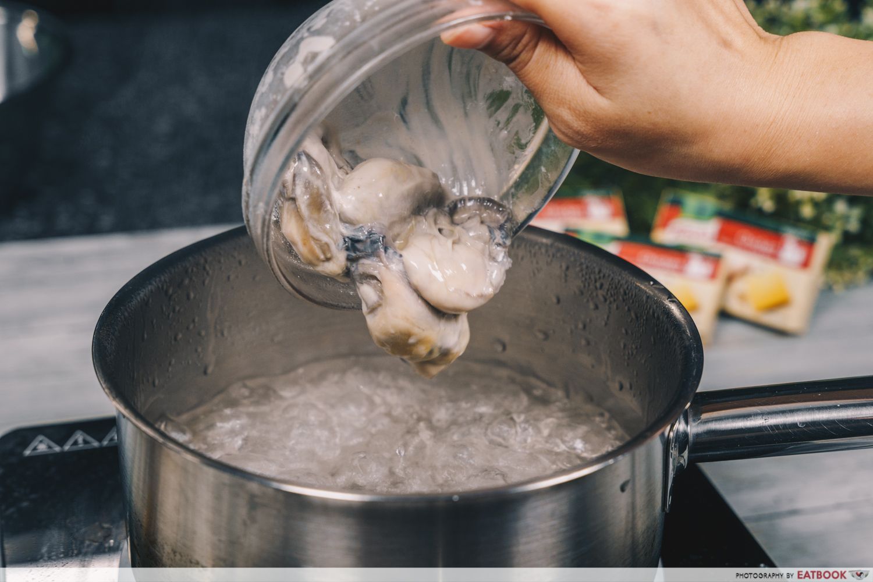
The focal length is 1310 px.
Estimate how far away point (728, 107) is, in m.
0.419
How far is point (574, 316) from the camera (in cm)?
49.0
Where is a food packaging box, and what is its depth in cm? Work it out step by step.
Position in the image: (752, 258)
Opposite edges: (661, 202), (816, 297)
Size in the image = sqrt((816 - 661)^2 + (297 - 202)^2) = 182 px
Actual size ≈ 9.0 cm
Distance from the camera = focal length * actual size / size in the image = 1310 * 9.0 / 182 = 64.8 cm
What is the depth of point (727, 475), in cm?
52.4
